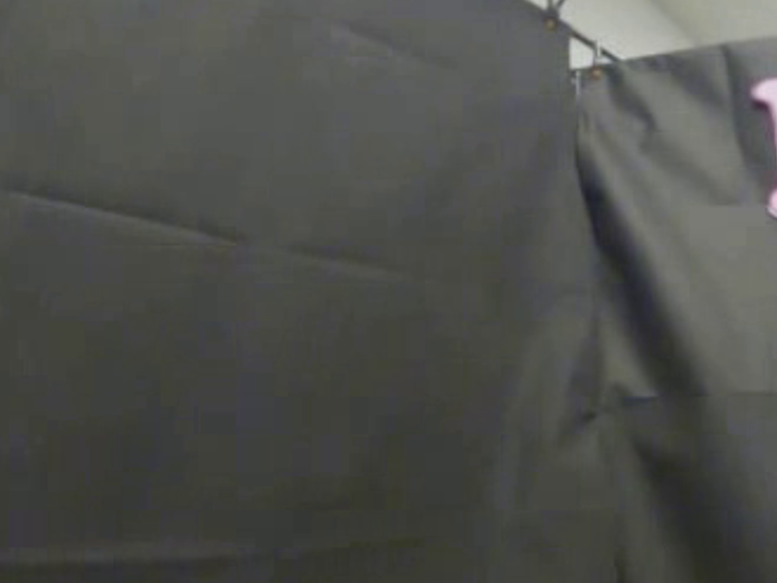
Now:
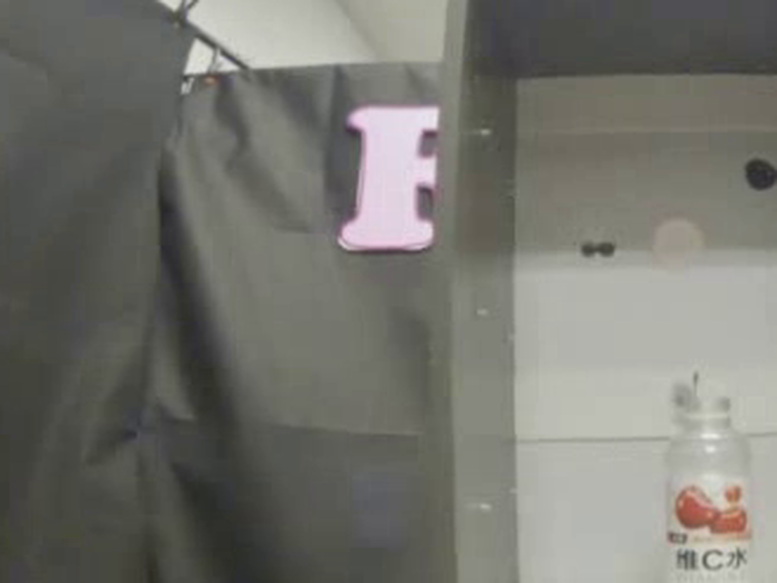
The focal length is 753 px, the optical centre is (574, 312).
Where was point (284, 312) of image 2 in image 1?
[730, 282]
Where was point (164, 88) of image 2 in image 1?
[560, 81]
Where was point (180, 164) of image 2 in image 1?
[595, 150]
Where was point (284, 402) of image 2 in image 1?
[744, 369]
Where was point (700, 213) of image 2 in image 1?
out of view
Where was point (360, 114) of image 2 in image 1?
[762, 87]
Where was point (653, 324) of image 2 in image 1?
out of view
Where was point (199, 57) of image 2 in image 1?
[579, 52]
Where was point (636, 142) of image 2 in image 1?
out of view
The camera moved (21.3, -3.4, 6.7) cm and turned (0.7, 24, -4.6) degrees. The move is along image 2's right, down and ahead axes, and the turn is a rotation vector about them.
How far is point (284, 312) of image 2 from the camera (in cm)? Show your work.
In image 1: (730, 282)
Lens distortion: too large to triangulate
Depth by eye ≈ 115.4 cm
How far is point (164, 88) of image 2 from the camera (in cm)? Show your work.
In image 1: (560, 81)
Lens distortion: too large to triangulate
Depth by eye ≈ 121.4 cm
